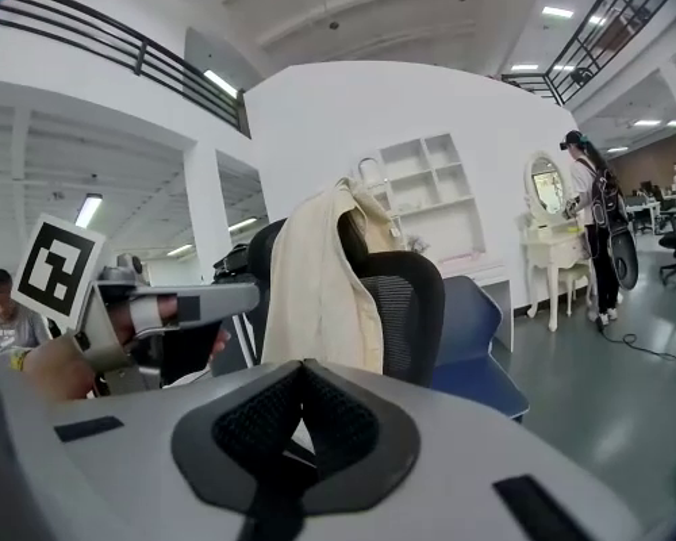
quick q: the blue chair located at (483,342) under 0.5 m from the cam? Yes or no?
no
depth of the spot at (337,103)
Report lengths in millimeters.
1929 mm
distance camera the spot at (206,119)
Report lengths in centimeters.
149.0 cm
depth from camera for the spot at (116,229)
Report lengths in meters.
2.427 m
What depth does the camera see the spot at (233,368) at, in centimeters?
97.5 cm
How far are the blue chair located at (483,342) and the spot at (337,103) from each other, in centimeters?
255.0 cm
